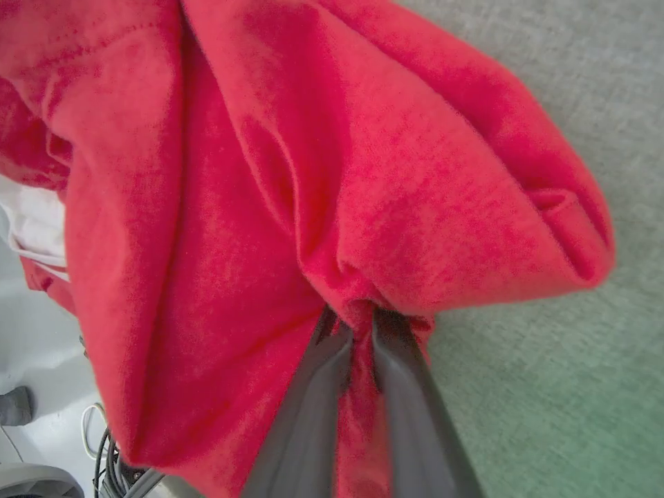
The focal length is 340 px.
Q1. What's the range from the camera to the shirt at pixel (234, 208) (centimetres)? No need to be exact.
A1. 10 centimetres

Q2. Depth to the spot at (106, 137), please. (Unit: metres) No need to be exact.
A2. 0.09 metres

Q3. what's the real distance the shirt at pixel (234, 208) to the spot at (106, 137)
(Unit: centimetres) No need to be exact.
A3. 4 centimetres

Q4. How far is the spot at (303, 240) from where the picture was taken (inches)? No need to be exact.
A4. 3 inches

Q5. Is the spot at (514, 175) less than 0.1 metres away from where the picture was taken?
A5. yes

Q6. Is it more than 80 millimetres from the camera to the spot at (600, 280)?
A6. no

